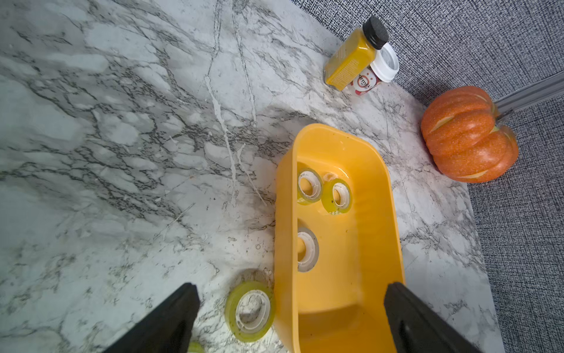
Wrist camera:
Operator: Along the approach direction, how far must the gripper still advance to reach the roll seen at (247,331)? Report lengths in cm. Tell me briefly.
Robot: Approximately 4.1 centimetres.
Operator: Which way and how far, horizontally and vertically, to line the fingers up with the roll seen at (247,331)? Report lengths in cm. Answer in a sentence.
Robot: The move is 3.7 centimetres to the left and 11.1 centimetres down.
